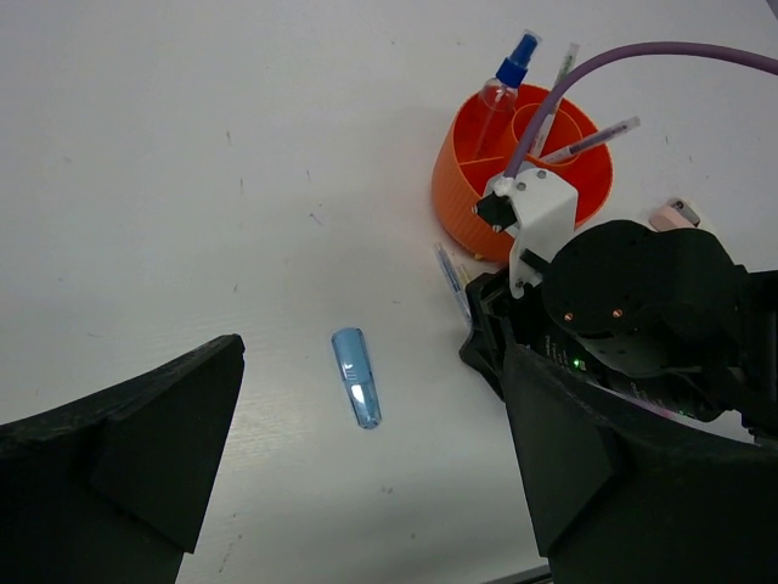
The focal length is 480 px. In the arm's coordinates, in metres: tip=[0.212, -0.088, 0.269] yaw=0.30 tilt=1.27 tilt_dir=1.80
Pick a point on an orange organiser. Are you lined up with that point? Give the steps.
Orange organiser: pixel (460, 179)
Where the gripper would land, going straight down: (318, 432)
Error right in the picture: about 0.097 m
Error up in the picture: about 0.192 m
Picture right, in the arm's axes = (cos(yaw), sin(yaw)) = (cos(0.30), sin(0.30)) = (0.955, 0.296)
Picture up, in the arm's axes = (-sin(yaw), cos(yaw)) = (-0.296, 0.955)
Move = error right * picture right + error up * picture up = 0.097 * (0.955, 0.296) + 0.192 * (-0.296, 0.955) = (0.036, 0.212) m
Goal = tip + move = (0.212, -0.088) + (0.036, 0.212) = (0.248, 0.124) m
Distance to move = sqrt(0.036^2 + 0.212^2) = 0.215 m
Lined up (within 0.02 m)? 0.215 >= 0.02, so no
